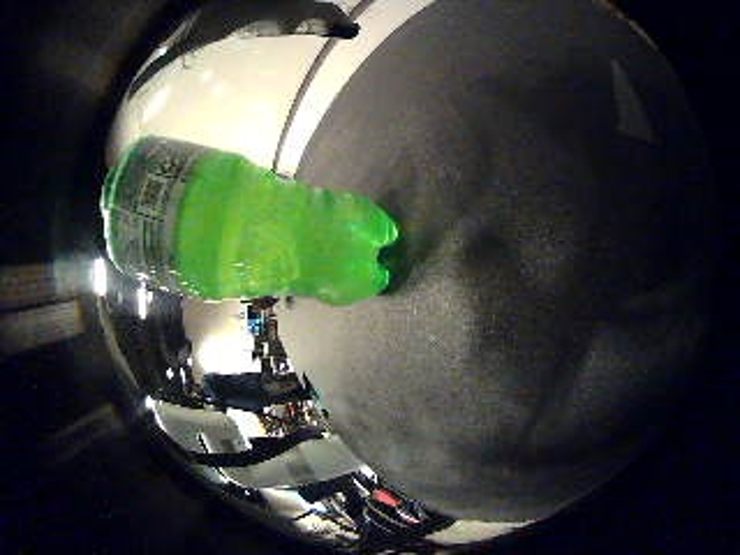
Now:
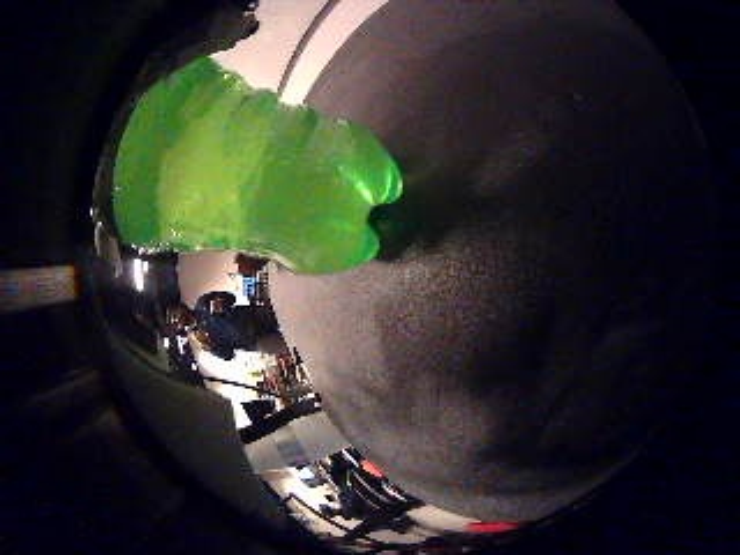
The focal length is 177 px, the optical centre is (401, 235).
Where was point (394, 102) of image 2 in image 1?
[369, 177]
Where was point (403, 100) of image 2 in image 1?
[374, 176]
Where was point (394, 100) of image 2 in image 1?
[369, 175]
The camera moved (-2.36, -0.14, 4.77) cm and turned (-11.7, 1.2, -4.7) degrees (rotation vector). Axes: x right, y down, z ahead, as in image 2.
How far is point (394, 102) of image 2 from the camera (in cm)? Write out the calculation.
Match in image 1: (369, 177)
Lens distortion: too large to triangulate
Depth ~ 10.3 cm
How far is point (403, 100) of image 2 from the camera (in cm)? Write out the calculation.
Match in image 1: (374, 176)
Lens distortion: too large to triangulate
Depth ~ 9.7 cm
